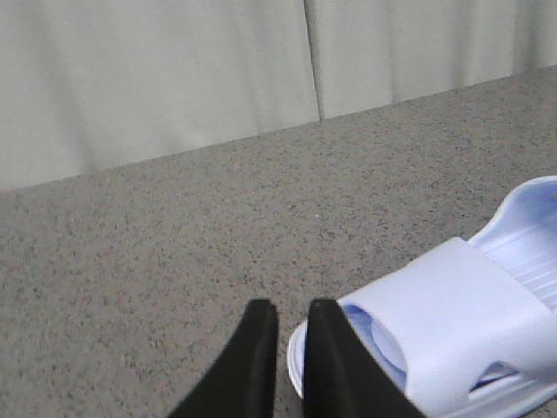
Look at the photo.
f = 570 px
Q1. Where along the depth axis is the spot at [512, 38], counting from the camera?
A1. Approx. 665 millimetres

Q2. Depth comparison between the spot at [66, 359] and the spot at [375, 349]: which is farther?
A2. The spot at [66, 359]

Q3. Given 300 millimetres, is the spot at [68, 8] nearer the camera than that?
A3. No

Q4. From where the camera sits, does the spot at [191, 21] lie nearer than the spot at [233, 324]?
A4. No

Q5. I want to know how far the spot at [475, 91] is from the camera.
A5. Approx. 657 millimetres

